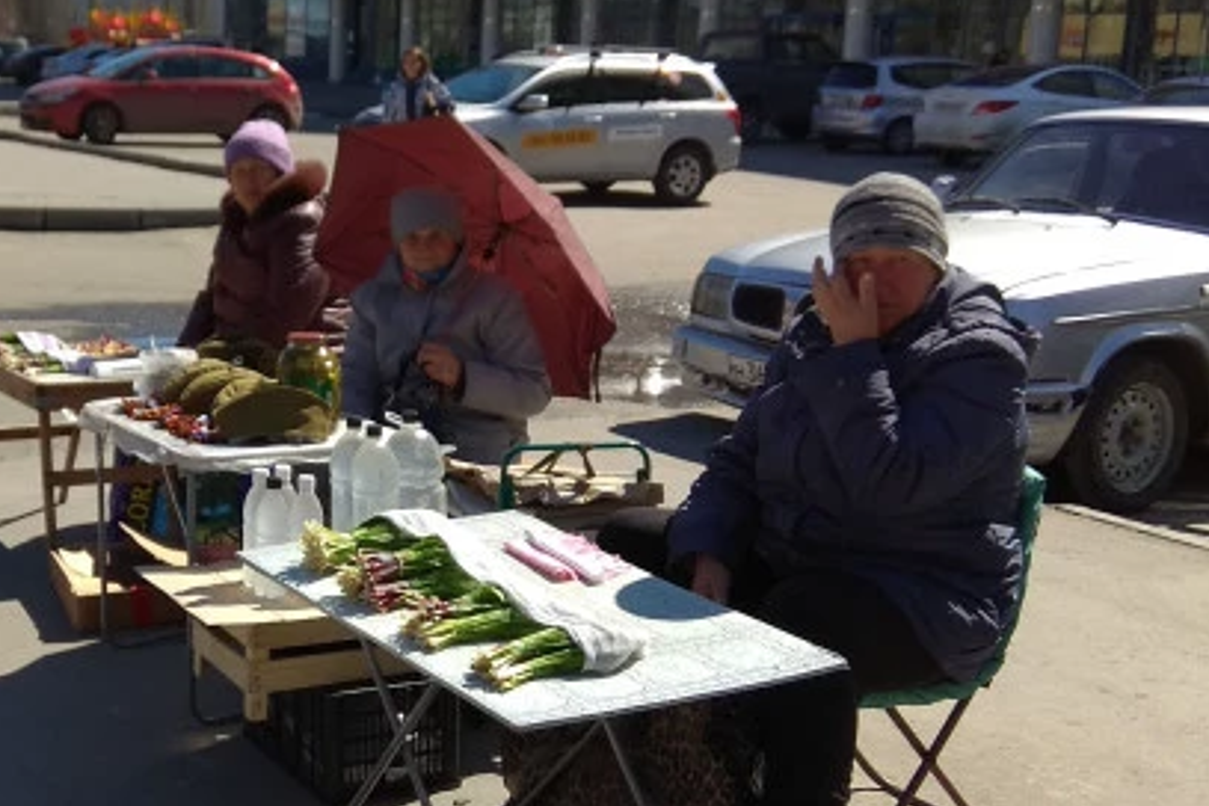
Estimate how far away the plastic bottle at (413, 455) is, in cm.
488.7
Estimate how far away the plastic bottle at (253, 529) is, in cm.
488.3
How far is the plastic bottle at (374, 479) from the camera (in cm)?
485.2
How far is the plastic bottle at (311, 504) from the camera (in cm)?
491.8
